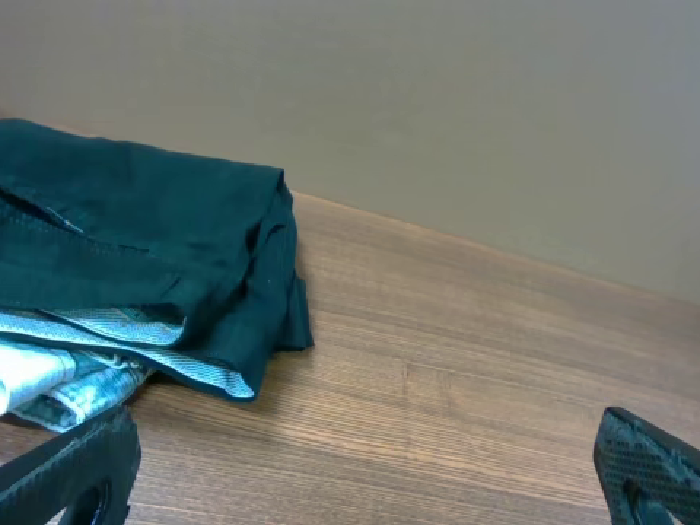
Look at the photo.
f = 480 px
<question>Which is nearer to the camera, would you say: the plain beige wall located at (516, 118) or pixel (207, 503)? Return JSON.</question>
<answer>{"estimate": "pixel (207, 503)"}</answer>
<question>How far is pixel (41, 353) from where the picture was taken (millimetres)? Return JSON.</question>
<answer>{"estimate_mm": 242}</answer>
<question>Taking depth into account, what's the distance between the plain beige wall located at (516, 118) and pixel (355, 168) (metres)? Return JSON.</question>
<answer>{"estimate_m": 0.204}</answer>
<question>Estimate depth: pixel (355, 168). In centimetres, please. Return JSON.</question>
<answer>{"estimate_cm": 60.1}</answer>
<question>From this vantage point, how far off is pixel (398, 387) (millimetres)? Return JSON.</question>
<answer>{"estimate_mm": 359}</answer>
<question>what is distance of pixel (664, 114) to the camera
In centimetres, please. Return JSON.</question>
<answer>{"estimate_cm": 53.2}</answer>
